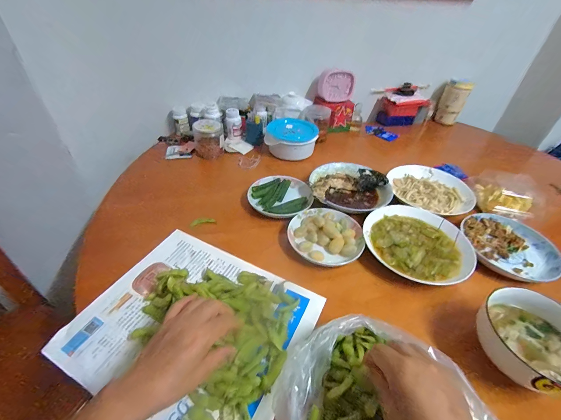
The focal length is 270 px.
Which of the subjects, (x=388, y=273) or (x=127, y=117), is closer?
(x=388, y=273)

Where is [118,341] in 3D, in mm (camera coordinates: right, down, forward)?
(-238, 194, 398)

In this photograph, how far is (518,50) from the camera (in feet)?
3.288

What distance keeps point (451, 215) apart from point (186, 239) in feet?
1.944

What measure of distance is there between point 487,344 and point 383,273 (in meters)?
0.173

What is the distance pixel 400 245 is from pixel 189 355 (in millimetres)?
424

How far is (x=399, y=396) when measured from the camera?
0.817ft

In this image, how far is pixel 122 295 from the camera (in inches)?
17.88

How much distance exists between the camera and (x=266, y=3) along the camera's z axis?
90.8cm

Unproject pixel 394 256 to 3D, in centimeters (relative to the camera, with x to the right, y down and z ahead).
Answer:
(21.8, 8.9, 51.5)

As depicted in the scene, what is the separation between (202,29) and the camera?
0.839 m

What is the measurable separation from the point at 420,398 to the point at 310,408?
132 millimetres

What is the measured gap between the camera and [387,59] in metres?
1.124

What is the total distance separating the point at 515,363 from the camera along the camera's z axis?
35.0 cm

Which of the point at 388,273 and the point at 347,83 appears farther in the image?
the point at 347,83

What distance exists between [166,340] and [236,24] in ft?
3.182

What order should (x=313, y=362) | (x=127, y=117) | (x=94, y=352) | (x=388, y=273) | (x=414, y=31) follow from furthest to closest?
(x=414, y=31) > (x=127, y=117) > (x=388, y=273) > (x=94, y=352) > (x=313, y=362)

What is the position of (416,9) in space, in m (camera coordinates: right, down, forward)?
(0.501, -0.738, 0.994)

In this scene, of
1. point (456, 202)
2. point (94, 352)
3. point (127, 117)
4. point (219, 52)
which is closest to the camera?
point (94, 352)

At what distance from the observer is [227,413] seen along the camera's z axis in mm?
334

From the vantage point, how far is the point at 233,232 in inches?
23.60

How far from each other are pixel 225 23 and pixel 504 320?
3.417ft

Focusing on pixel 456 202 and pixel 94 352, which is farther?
pixel 456 202
